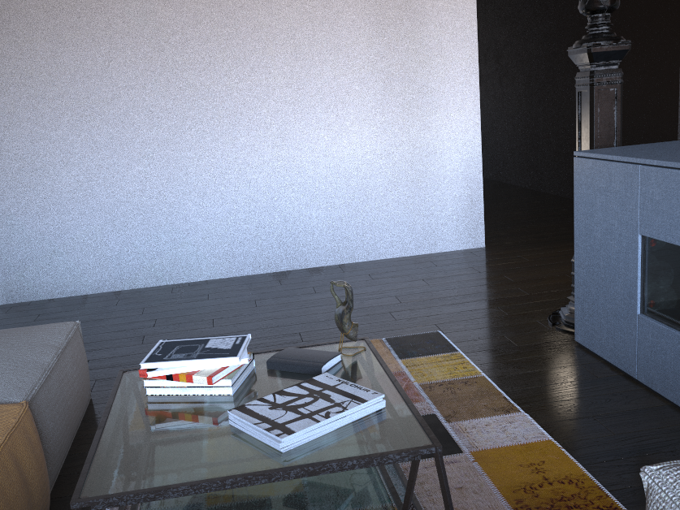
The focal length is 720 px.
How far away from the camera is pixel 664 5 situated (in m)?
5.39

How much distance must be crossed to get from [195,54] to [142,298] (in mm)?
1624

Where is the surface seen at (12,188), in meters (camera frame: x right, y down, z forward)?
(-2.13, -0.43, 4.67)

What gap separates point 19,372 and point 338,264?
9.91 ft

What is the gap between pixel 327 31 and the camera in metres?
4.82

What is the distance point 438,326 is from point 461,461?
1384mm

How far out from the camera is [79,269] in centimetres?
484

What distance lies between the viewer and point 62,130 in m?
4.66

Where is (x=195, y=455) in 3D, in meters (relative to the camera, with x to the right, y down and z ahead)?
(-0.32, 0.44, 1.55)

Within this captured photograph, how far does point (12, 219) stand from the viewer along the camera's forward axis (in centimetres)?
471

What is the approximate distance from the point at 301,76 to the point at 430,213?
132cm

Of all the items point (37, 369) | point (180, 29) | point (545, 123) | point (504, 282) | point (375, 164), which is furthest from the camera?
point (545, 123)

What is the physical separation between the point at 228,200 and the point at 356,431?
3.50m

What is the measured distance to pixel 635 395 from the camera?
8.57ft

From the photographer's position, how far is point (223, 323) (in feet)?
12.9

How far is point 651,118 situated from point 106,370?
14.8 ft

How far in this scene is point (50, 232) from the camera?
477 cm

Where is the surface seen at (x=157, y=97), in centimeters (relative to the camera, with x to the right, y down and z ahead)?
(-119, -103, 472)

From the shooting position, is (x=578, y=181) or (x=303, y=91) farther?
(x=303, y=91)

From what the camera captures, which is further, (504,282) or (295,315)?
(504,282)

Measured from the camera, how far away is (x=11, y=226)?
15.5 feet

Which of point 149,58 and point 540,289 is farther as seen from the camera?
point 149,58

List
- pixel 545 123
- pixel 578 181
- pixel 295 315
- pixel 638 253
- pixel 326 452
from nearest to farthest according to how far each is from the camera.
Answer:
pixel 326 452
pixel 638 253
pixel 578 181
pixel 295 315
pixel 545 123
